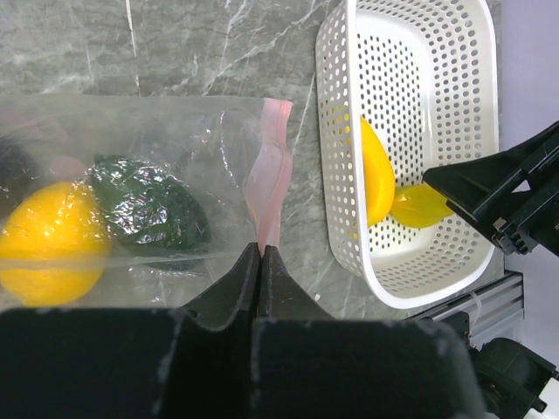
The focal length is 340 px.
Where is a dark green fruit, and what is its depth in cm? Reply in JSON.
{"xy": [154, 217], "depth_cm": 29.4}
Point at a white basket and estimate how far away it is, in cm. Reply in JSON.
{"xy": [410, 65], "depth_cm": 46.2}
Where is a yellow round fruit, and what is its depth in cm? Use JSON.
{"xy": [55, 242], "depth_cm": 21.8}
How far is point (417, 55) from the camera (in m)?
0.461
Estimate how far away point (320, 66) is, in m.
0.367
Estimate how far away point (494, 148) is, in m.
0.425
